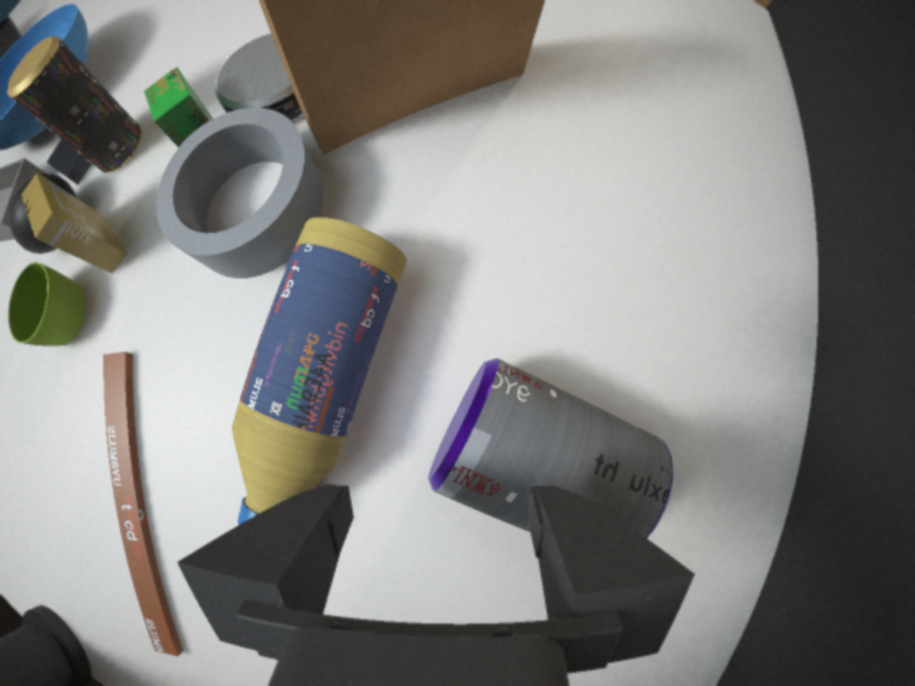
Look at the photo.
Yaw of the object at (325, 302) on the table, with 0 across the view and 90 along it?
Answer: 72°.
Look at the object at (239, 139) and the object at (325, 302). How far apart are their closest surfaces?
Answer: 0.011 m.
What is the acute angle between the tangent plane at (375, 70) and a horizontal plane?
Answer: 90°.
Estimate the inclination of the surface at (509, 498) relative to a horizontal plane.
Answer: 35°.
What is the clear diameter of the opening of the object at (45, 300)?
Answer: 0.059 m.
